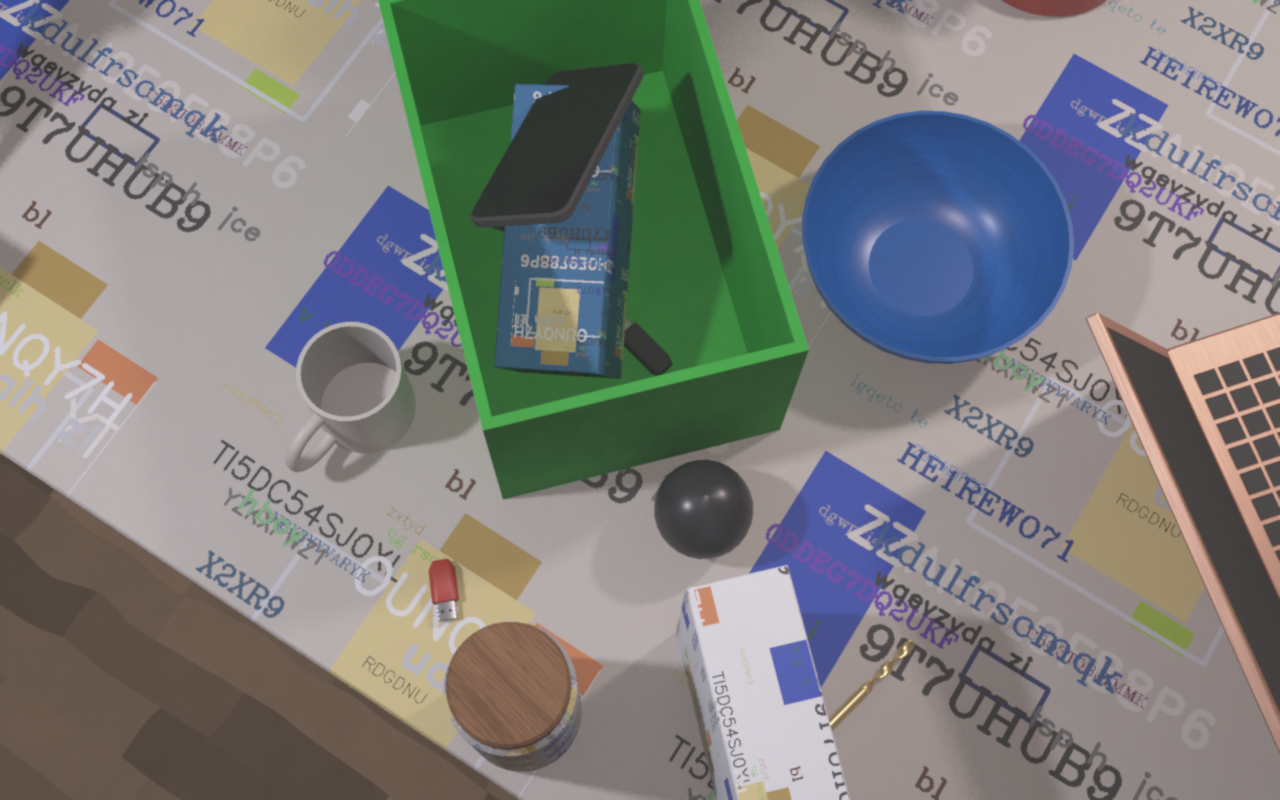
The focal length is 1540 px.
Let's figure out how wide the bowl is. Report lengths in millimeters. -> Probably around 186mm.
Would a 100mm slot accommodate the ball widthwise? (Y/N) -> Y
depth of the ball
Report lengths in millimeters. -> Maybe 1000mm.
